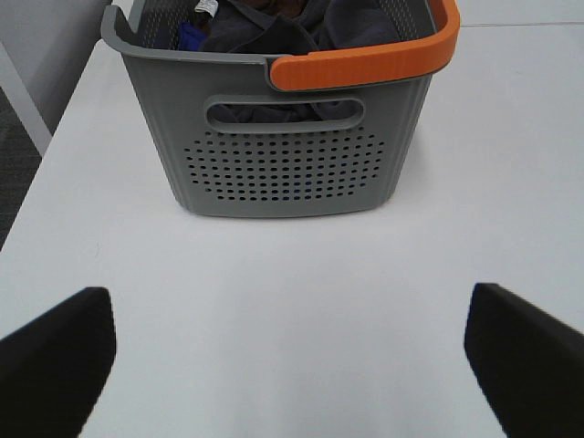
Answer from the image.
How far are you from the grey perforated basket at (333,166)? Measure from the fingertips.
Around 28 centimeters.

